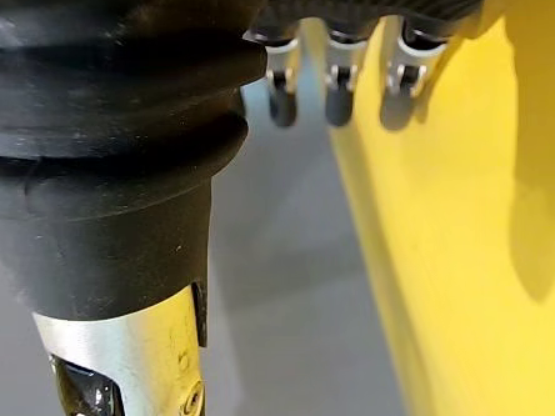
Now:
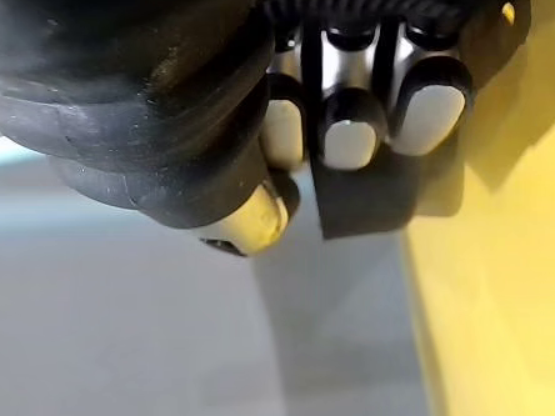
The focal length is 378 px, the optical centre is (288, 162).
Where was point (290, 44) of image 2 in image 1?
moved
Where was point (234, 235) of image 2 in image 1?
on the gripper
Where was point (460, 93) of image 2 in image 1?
moved
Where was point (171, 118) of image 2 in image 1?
on the gripper
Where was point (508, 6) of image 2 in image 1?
moved
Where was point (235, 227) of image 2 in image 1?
on the gripper
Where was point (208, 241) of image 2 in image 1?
on the gripper
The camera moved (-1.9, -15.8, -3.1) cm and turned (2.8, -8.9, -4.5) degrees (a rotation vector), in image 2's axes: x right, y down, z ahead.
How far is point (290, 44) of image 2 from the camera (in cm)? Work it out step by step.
Match in image 1: it moved, so can't triangulate
Depth by eye ~ 10.1 cm
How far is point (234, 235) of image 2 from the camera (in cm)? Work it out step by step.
Match in image 1: it moves with the camera, so can't triangulate
Depth by eye ~ 10.5 cm
